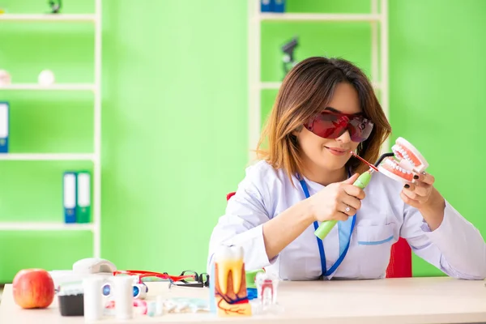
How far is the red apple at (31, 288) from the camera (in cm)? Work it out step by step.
Edge pixels: (12, 289), (54, 289)
True span ~ 9.2 cm
Apparent span = 54 - 12 = 42 px
Focal length ~ 660 px
Depth = focal length * true span / apparent span = 660 * 9.2 / 42 = 144.6 cm
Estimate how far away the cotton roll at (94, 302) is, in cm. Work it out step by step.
Edge pixels: (92, 276), (92, 321)
True span ~ 9.0 cm
Apparent span = 321 - 276 = 45 px
Depth = focal length * true span / apparent span = 660 * 9.0 / 45 = 132.0 cm
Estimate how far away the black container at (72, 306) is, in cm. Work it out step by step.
Edge pixels: (58, 304), (83, 304)
True span ~ 5.2 cm
Apparent span = 83 - 58 = 25 px
Depth = focal length * true span / apparent span = 660 * 5.2 / 25 = 137.3 cm
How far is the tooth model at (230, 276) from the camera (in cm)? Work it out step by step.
Edge pixels: (227, 245), (231, 316)
True span ~ 14.6 cm
Apparent span = sqrt((231 - 227)**2 + (316 - 245)**2) = 71 px
Depth = focal length * true span / apparent span = 660 * 14.6 / 71 = 135.7 cm
